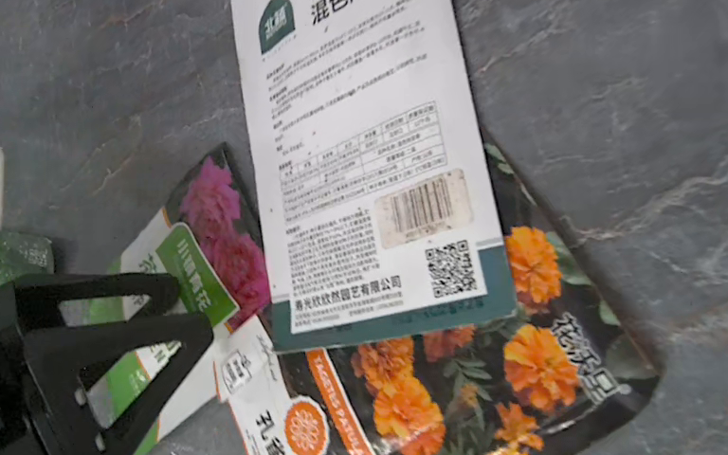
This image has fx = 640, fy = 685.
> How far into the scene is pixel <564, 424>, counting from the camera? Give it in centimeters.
23 centimeters
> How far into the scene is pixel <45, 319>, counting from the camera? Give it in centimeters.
30 centimeters
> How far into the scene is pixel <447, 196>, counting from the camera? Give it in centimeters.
25 centimeters
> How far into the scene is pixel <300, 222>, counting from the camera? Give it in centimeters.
29 centimeters
